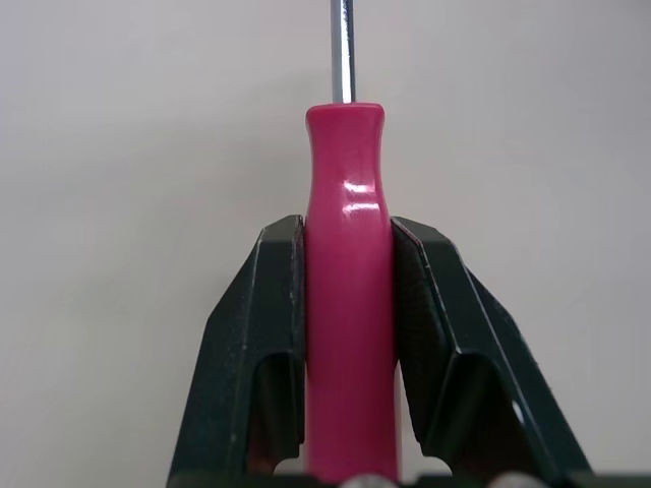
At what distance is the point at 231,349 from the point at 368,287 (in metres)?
0.031

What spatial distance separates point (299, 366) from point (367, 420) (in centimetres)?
2.5

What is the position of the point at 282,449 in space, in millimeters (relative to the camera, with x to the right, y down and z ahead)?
(-7, 34, 65)

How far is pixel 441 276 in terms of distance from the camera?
66 mm

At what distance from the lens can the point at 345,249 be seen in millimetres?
80

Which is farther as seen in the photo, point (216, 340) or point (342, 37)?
point (342, 37)

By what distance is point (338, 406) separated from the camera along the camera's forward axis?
7.7 centimetres

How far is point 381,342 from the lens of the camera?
0.078 m

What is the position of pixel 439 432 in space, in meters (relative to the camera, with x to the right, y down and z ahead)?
(0.019, 0.031, 0.065)

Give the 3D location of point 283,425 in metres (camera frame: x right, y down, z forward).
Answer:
(-0.007, 0.029, 0.064)

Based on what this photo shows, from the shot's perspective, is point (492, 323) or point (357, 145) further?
point (357, 145)

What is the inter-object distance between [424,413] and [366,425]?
1.5 cm

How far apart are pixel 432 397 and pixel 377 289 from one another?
0.023m

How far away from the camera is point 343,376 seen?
0.252 feet

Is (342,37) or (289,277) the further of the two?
(342,37)

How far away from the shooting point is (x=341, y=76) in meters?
0.096

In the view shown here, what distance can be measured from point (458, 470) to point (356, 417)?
2.0 centimetres

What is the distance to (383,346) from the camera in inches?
3.09

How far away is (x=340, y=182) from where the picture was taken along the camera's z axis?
0.085 m

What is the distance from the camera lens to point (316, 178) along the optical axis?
0.290 feet
